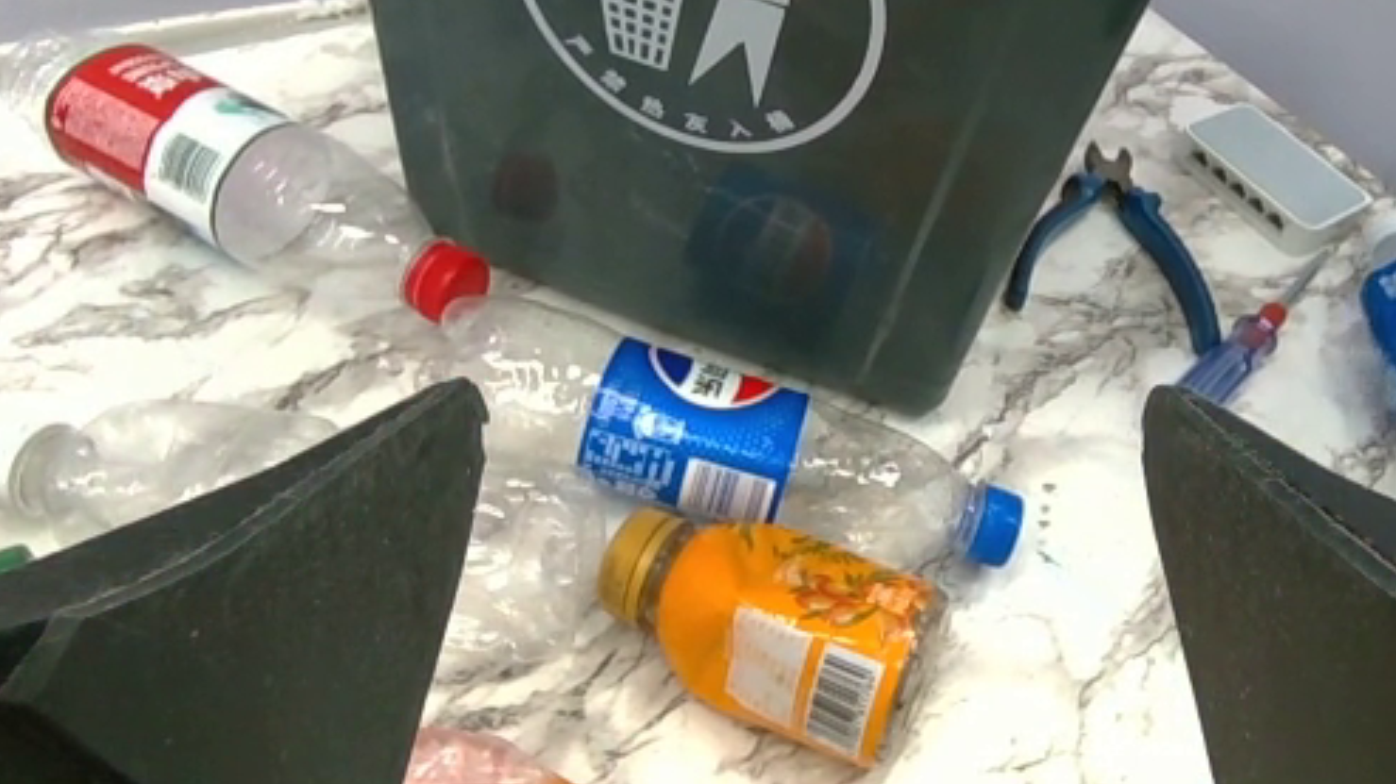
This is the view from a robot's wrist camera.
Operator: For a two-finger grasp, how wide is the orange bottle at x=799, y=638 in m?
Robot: 0.064
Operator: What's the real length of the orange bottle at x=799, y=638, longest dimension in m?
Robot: 0.117
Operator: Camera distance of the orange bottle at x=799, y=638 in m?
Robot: 0.350
